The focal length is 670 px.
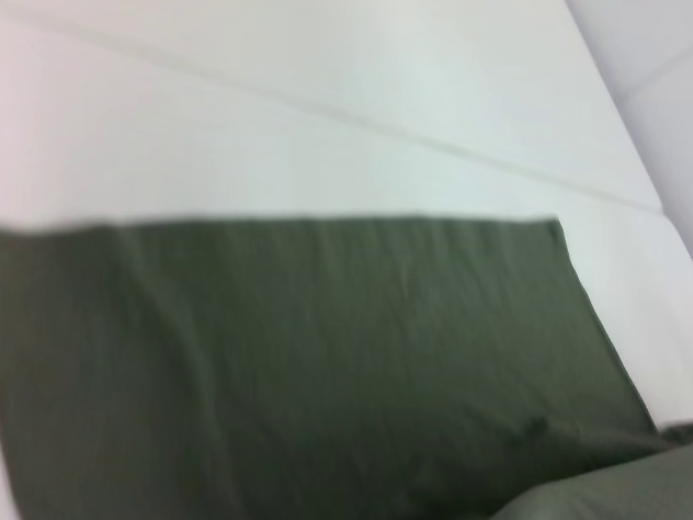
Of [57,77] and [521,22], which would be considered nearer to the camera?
[57,77]

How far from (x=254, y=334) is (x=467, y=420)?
15.8cm

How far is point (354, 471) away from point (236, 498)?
0.237ft

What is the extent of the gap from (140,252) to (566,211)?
0.484 metres

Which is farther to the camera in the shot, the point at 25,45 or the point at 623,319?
the point at 623,319

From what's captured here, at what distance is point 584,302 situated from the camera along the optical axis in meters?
0.593

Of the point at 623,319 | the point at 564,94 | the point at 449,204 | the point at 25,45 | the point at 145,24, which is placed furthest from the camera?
the point at 564,94

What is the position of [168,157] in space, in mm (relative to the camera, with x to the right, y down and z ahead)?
(-94, -54, 352)

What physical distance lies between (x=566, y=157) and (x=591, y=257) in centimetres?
13.3

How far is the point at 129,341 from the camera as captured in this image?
0.288 m

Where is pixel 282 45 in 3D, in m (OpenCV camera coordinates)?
(-0.045, -0.149, 0.467)

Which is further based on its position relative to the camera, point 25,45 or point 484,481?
point 484,481

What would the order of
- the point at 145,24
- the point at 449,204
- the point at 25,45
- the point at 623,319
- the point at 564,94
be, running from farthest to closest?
the point at 564,94 > the point at 623,319 > the point at 449,204 > the point at 145,24 > the point at 25,45

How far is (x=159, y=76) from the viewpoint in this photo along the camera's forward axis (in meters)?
0.374

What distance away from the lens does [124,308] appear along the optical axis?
0.960 ft

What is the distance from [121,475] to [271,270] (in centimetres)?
13.7

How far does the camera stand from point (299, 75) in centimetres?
46.5

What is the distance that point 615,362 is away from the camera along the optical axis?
0.577 metres

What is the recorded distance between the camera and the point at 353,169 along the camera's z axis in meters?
0.460

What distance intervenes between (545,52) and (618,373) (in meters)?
0.451

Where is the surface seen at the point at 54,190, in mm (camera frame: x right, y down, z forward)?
(-130, -31, 299)

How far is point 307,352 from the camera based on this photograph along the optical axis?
35.5 cm

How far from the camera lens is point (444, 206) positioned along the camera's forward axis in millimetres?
518
